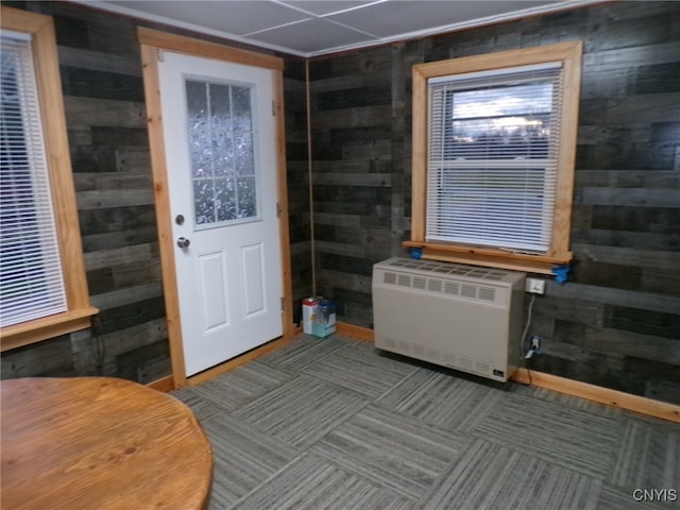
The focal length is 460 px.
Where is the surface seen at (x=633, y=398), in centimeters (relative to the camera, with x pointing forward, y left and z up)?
(265, -171, -84)

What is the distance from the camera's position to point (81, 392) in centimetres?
141

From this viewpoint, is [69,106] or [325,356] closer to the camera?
[69,106]

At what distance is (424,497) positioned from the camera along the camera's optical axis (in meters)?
2.04

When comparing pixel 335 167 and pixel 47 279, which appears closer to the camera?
pixel 47 279

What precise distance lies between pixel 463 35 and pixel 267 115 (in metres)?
1.45

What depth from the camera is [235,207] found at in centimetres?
328

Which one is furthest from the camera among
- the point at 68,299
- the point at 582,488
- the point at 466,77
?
the point at 466,77

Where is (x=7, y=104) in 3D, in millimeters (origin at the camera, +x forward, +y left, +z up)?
(2145, 1562, 707)

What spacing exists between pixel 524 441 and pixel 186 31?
10.0 feet

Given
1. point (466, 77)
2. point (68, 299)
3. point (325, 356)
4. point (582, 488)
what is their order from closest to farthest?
point (582, 488)
point (68, 299)
point (466, 77)
point (325, 356)

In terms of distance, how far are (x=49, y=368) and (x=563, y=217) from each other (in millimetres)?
2994

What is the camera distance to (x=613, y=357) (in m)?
2.69

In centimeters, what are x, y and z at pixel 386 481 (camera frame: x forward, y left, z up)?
(214, -22, -106)

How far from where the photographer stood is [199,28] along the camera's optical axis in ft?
9.23

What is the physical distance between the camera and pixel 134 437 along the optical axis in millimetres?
1195

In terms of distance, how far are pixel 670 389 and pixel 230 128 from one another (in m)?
3.13

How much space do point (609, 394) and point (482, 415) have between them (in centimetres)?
78

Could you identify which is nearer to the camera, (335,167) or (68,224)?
(68,224)

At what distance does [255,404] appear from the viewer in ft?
9.28

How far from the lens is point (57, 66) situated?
2.27 metres

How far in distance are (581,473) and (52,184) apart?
9.69 feet

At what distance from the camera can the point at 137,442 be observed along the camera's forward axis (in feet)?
3.85
